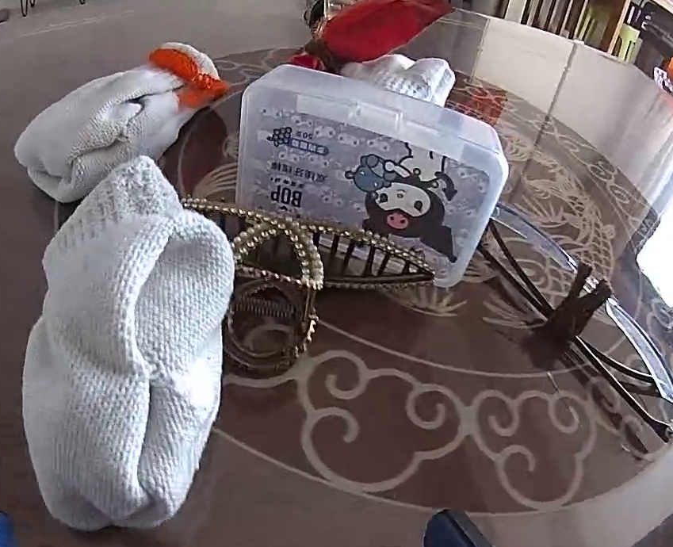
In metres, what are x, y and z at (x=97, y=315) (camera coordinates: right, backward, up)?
(-0.048, -0.089, -0.007)

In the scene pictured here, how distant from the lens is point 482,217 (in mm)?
160

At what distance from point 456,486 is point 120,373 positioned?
102 millimetres

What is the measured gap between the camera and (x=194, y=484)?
118mm

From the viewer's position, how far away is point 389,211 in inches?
6.59

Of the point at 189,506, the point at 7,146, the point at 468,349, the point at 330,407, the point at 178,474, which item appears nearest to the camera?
the point at 178,474

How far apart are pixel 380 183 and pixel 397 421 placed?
76mm

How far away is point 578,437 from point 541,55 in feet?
1.59

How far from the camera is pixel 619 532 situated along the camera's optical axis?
134 mm

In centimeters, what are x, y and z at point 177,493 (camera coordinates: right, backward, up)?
(-3.3, -9.3, -4.7)

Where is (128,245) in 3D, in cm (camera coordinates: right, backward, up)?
(-4.3, -9.6, 0.7)

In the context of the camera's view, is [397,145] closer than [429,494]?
No

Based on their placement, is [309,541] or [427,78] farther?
[427,78]

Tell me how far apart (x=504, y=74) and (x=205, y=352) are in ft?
1.29

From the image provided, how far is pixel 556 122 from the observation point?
34.7 centimetres

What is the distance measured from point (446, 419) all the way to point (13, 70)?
35.7 cm

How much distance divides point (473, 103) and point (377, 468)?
27.6 cm

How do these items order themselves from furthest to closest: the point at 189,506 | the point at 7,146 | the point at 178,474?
the point at 7,146 → the point at 189,506 → the point at 178,474

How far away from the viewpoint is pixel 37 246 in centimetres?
16.5

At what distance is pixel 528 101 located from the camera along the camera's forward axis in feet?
1.19

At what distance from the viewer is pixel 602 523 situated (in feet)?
0.44

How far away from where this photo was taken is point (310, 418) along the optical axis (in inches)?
5.48

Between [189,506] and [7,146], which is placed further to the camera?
[7,146]
